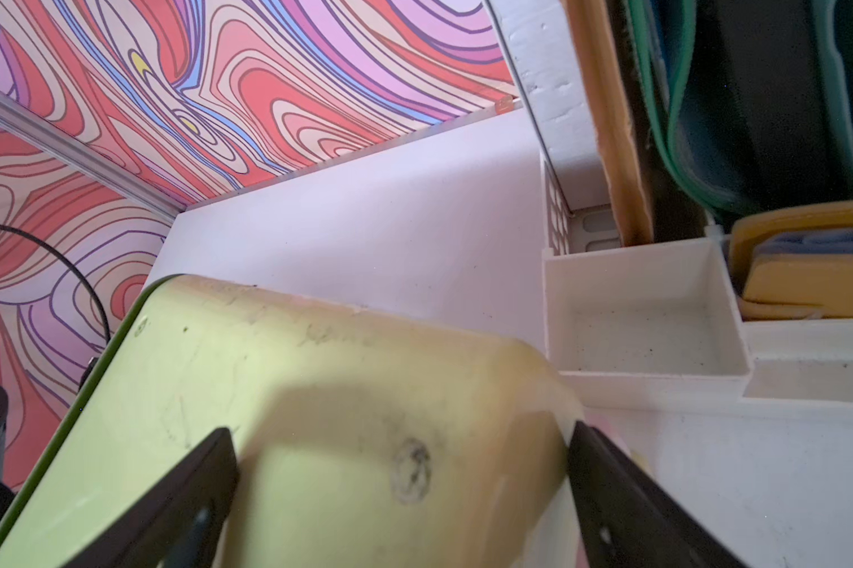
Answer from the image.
| depth of the white divided tray at (651, 343) | 25.0 cm |
| shift to point the gripper at the yellow pouch at (843, 284) | 17.1 cm to the right; 0.4 cm up |
| tool tip to the yellow pouch at (843, 284) along axis | 6.5 cm |
| the white divided tray at (651, 343) left or right of hand | Right |
